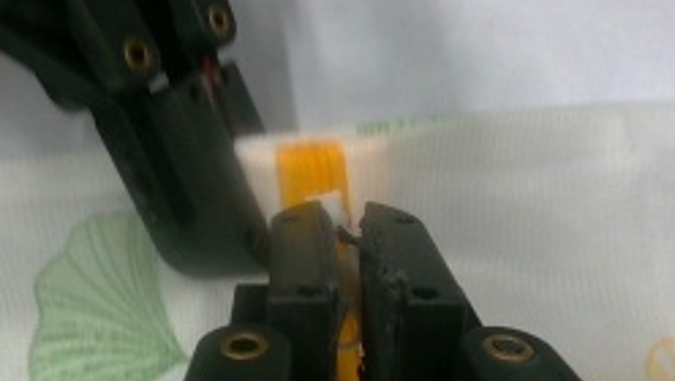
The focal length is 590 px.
Measured from the camera, the spot at (175, 341) is 108 mm away.
The camera is separated from the spot at (654, 254) by 139 mm.
The range from the camera to the spot at (31, 96) is 152 mm.
Comparing the spot at (491, 366) and the spot at (510, 172), the more distant object is the spot at (510, 172).
In this photo, of the spot at (44, 126) and the spot at (428, 336), the more distant one is the spot at (44, 126).
The spot at (175, 341) and the spot at (428, 336) are 56 mm apart.
Going straight from the spot at (491, 366) to the spot at (510, 172) covers 77 mm.
The segment joining the spot at (654, 254) and the spot at (31, 96) has a length of 158 mm.
